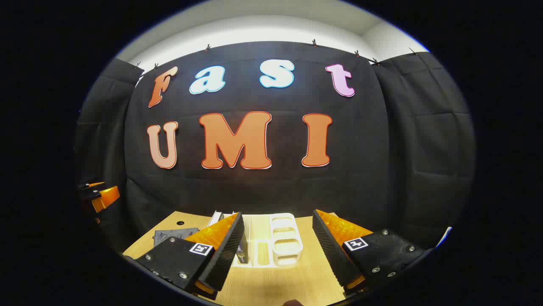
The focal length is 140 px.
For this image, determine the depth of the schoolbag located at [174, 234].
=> about 423 millimeters
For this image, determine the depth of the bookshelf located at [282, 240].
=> about 386 millimeters
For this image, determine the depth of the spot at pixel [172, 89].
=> about 555 millimeters
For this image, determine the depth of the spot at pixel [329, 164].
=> about 659 millimeters
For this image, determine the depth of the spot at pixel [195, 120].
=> about 590 millimeters
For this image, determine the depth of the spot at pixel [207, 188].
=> about 662 millimeters
